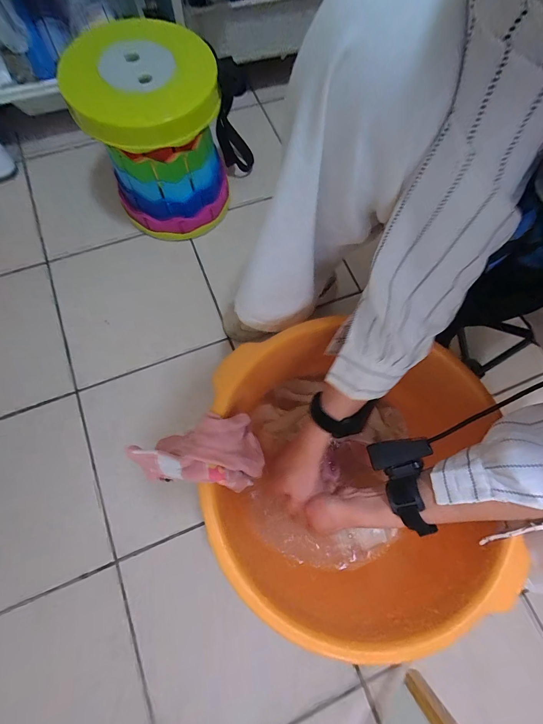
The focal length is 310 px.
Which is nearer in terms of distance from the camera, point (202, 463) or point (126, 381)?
point (202, 463)

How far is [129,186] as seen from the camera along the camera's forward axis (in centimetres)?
61.6

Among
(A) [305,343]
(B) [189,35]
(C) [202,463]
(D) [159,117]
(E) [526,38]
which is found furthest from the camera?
(B) [189,35]

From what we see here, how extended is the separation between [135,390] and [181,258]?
30.5 centimetres

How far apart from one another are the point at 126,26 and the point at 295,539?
33.72 inches

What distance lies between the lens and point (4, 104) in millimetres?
688

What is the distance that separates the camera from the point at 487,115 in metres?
0.178

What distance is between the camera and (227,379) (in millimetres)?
350

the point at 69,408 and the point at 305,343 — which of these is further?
the point at 69,408

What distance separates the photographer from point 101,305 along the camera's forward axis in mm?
626

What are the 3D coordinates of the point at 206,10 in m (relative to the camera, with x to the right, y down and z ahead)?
(-0.137, -0.736, 0.645)

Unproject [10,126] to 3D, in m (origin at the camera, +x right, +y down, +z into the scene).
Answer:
(-0.632, -0.569, 0.744)

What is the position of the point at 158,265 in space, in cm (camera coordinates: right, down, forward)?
(-24.5, -20.9, 67.0)

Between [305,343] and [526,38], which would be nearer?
[526,38]

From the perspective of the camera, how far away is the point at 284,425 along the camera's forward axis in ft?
1.713

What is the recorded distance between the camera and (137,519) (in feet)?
1.709

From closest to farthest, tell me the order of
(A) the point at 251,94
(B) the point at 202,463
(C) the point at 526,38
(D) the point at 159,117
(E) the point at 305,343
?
(C) the point at 526,38
(B) the point at 202,463
(E) the point at 305,343
(D) the point at 159,117
(A) the point at 251,94

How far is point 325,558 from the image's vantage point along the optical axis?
0.456 m

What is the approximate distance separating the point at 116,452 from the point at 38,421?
17.6 centimetres

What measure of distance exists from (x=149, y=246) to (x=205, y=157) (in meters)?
0.219

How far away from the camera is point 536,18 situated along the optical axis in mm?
148

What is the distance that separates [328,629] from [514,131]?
1.396ft

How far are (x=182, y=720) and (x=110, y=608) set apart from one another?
0.615 ft
